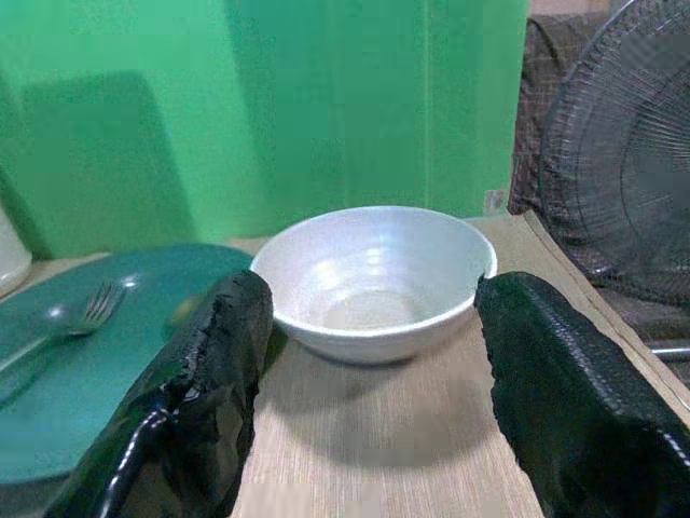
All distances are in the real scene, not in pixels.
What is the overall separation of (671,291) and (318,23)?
0.64 m

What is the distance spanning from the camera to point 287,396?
284 mm

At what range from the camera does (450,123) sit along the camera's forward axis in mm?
420

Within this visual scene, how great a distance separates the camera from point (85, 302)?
1.192 ft

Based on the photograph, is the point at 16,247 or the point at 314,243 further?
the point at 16,247

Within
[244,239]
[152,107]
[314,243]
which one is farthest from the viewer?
[244,239]

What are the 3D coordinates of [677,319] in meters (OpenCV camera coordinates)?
(0.493, 0.095, 0.643)

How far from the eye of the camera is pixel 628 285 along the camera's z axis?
2.226 ft

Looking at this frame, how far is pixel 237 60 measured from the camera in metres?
0.40

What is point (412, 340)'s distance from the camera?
0.774 ft

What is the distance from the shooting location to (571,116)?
1.871ft

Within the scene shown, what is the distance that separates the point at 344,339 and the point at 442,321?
0.172ft

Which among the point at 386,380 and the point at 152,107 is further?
the point at 152,107

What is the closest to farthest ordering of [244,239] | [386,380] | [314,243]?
[386,380] < [314,243] < [244,239]

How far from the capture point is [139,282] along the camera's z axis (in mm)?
390

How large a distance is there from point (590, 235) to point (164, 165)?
58.6 centimetres

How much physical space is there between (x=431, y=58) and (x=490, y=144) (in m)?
0.10

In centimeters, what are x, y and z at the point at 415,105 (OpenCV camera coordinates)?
(6.6, -14.3, 41.2)

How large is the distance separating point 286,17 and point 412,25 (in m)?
0.11

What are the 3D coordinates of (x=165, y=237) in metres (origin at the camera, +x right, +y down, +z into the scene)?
(-0.200, -0.020, 0.478)

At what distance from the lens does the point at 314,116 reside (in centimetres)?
41.7

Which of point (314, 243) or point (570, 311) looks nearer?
point (570, 311)

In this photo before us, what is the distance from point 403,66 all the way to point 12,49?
35.5 cm
